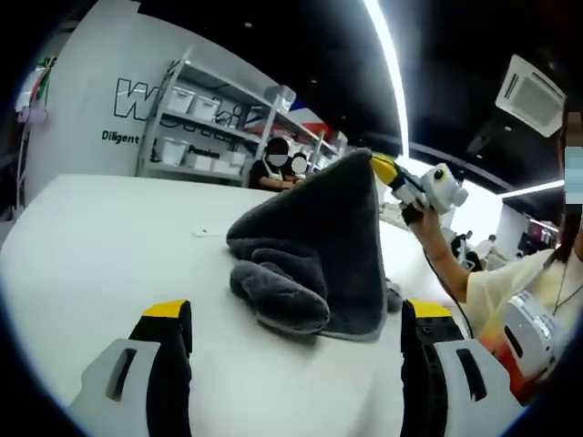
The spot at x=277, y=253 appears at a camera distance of 9.9 in.
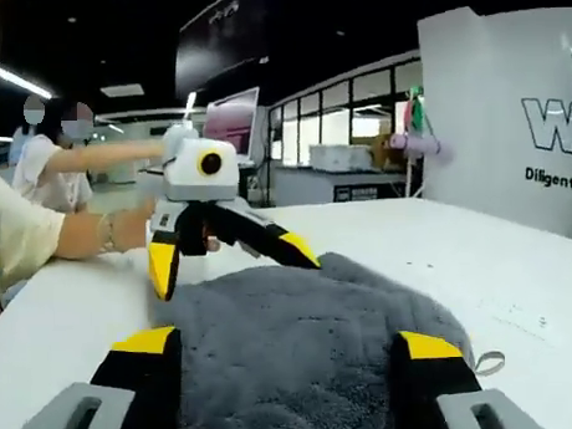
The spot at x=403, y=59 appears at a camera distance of 121.9 in.
